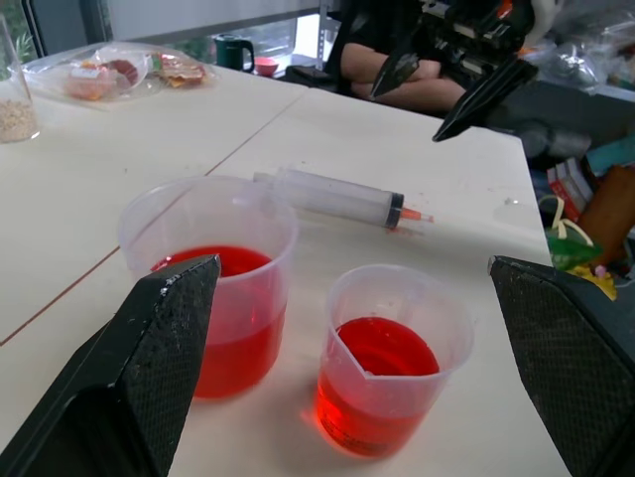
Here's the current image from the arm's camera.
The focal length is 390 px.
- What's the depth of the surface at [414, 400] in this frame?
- Depth: 0.189 m.
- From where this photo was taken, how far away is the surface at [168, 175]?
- Estimated at 0.430 m.
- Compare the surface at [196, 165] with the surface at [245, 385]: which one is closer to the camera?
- The surface at [245, 385] is closer to the camera.
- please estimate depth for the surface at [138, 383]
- 0.060 m, roughly.
